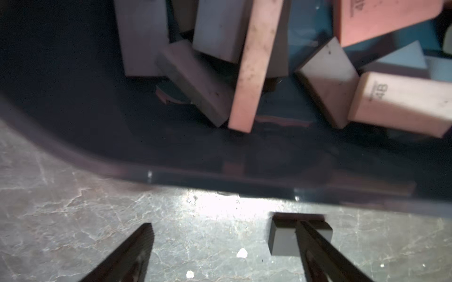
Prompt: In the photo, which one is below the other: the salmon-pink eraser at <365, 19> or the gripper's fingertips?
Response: The gripper's fingertips.

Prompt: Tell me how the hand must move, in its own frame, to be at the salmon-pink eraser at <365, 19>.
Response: Right: 7.4 centimeters, up: 10.4 centimeters, forward: 3.9 centimeters.

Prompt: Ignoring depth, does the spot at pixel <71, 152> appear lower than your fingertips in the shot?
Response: No.

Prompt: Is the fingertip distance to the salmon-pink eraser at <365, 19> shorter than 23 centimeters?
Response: Yes.

